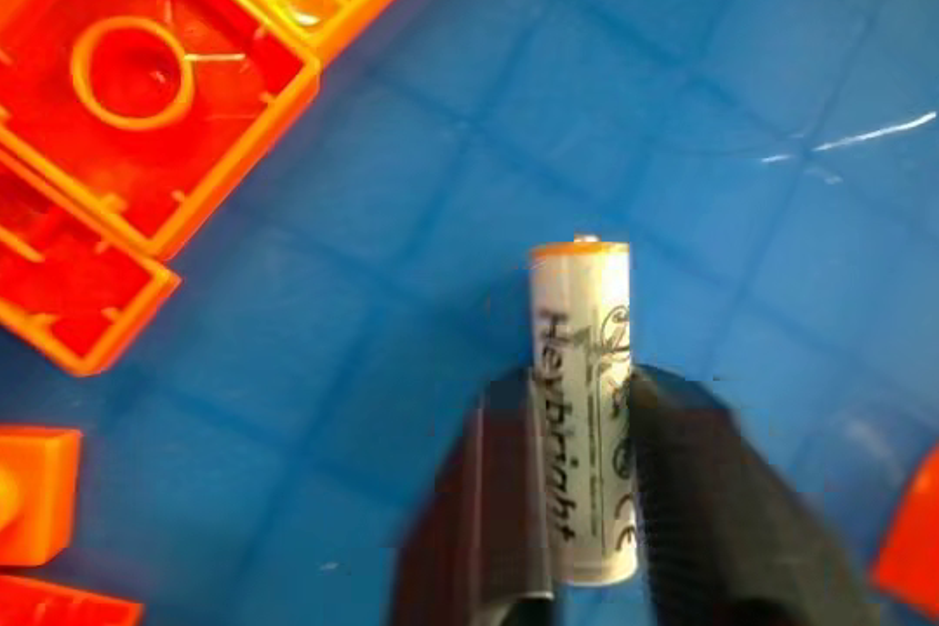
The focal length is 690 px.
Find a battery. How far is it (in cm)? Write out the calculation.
Location: (586, 409)
Opposite edges: (578, 239), (589, 585)
Size in pixels = √((589 − 578)² + (585 − 239)²) = 346 px
True size ≈ 5.0 cm
Depth = focal length × true size / size in pixels = 690 × 5.0 / 346 = 10.0 cm
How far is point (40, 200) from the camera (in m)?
0.082
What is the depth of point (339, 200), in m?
0.104
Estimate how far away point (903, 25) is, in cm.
13.1
